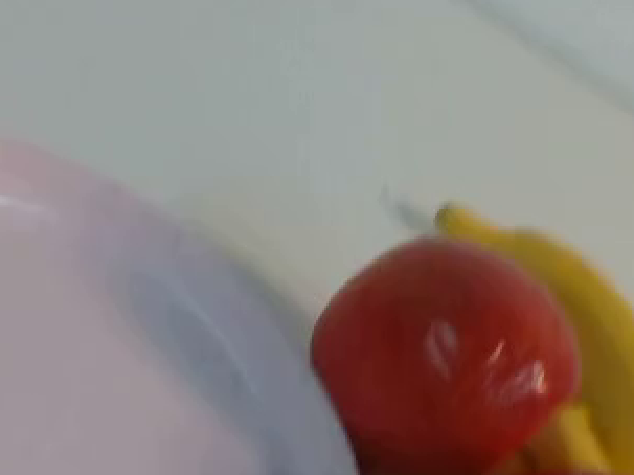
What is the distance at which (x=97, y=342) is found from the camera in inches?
14.19

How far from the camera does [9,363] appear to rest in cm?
33.2

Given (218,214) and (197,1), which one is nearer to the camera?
(218,214)

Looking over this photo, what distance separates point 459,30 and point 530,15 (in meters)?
0.04

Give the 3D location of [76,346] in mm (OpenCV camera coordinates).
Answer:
(-68, 30, 353)

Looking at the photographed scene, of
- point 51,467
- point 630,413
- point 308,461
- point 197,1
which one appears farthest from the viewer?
point 197,1

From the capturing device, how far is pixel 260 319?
0.39 m

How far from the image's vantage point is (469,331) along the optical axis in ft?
1.17

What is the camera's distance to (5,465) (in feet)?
1.01

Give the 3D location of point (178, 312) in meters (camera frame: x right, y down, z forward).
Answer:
(-0.043, 0.023, 0.390)

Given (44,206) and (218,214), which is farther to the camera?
(218,214)

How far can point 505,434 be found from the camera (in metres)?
0.36

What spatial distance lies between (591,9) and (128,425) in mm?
489

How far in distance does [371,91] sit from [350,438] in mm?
279

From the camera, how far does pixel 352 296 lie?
38.1cm

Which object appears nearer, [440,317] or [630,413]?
[440,317]

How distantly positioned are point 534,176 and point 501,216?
6.9 centimetres

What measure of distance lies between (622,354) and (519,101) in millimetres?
288

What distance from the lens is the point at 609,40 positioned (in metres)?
0.76

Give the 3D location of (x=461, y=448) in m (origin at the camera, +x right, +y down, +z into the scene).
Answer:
(0.041, 0.060, 0.361)

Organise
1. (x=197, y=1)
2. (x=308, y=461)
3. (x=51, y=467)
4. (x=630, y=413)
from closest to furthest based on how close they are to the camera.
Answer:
1. (x=51, y=467)
2. (x=308, y=461)
3. (x=630, y=413)
4. (x=197, y=1)

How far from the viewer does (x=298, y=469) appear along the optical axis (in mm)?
361
